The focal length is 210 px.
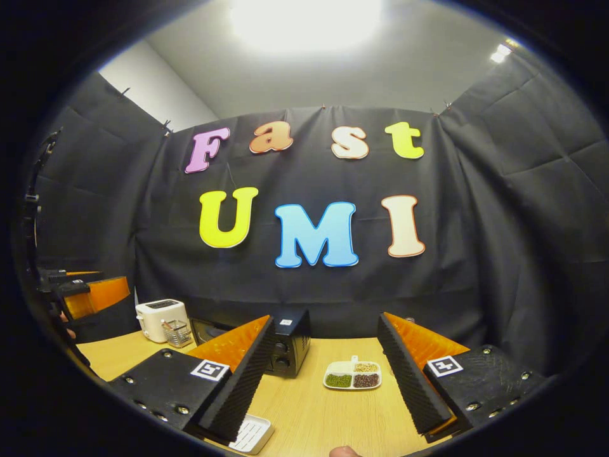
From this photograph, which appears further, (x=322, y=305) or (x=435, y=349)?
(x=322, y=305)

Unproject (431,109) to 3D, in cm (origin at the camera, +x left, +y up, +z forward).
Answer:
(-85.7, 96.3, 98.2)

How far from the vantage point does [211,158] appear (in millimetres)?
1006

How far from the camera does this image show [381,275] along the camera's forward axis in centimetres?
75.1

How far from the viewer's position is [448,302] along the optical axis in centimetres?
65.5

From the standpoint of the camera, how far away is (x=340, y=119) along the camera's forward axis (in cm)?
96.7

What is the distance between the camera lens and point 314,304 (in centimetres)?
76.9

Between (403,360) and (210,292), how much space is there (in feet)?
3.207

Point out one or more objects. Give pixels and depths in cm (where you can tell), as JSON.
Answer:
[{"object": "oven", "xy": [291, 343], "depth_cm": 42.9}, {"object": "small wire basket", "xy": [176, 332]}, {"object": "white divided dish", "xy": [353, 375], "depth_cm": 39.2}]

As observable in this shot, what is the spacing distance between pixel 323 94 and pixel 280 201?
5.844ft

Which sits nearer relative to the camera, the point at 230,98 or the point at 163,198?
the point at 163,198

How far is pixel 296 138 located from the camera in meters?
0.964

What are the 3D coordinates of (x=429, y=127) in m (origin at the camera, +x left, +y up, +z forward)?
(-0.708, 0.681, 0.881)

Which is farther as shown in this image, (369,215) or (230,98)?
(230,98)

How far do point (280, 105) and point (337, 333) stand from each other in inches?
100.38

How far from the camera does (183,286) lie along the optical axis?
0.891 metres

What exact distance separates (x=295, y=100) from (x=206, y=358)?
2539mm

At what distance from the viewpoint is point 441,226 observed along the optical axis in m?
0.751
